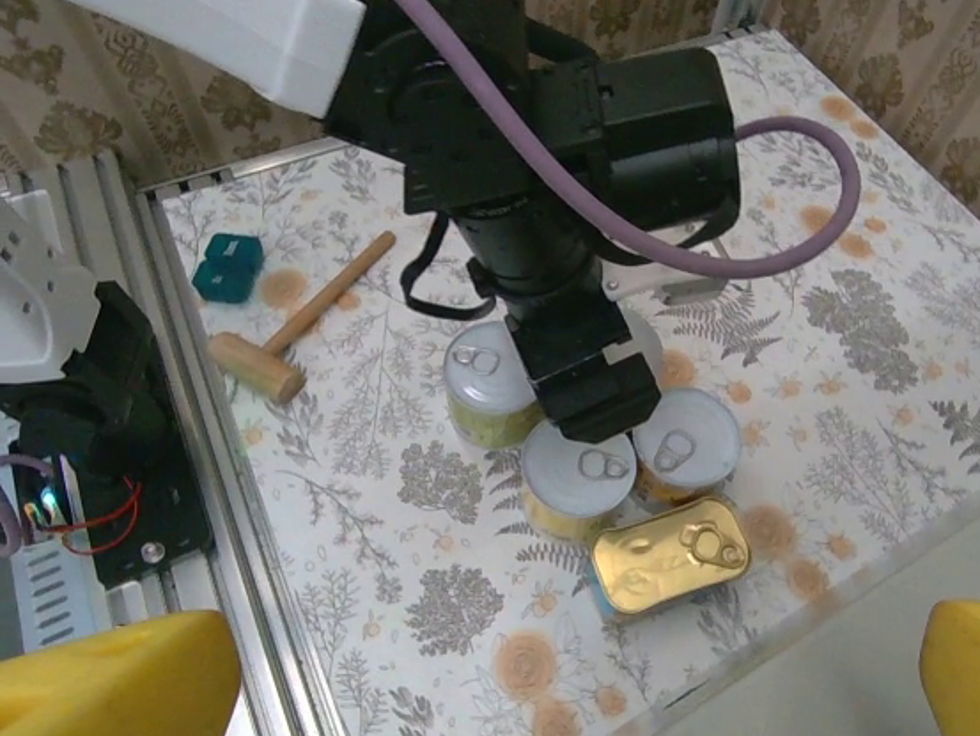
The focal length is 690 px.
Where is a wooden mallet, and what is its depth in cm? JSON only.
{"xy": [257, 366], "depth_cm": 51.2}
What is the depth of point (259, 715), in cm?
41.4
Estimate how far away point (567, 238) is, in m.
0.316
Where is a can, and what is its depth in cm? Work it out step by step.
Location: (576, 483)
Opposite edges: (523, 475), (628, 493)
Apparent span = √((628 - 523)² + (493 - 475)²) = 107 px
True span ≈ 6.8 cm
Distance = focal length × true span / apparent span = 690 × 6.8 / 107 = 43.9 cm
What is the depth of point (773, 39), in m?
0.820
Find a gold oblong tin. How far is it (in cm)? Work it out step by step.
Location: (692, 548)
Opposite edges: (600, 579), (739, 528)
Apparent span = √((739 - 600)² + (579 - 528)²) = 148 px
True span ≈ 9.8 cm
Distance = focal length × true span / apparent span = 690 × 9.8 / 148 = 45.7 cm
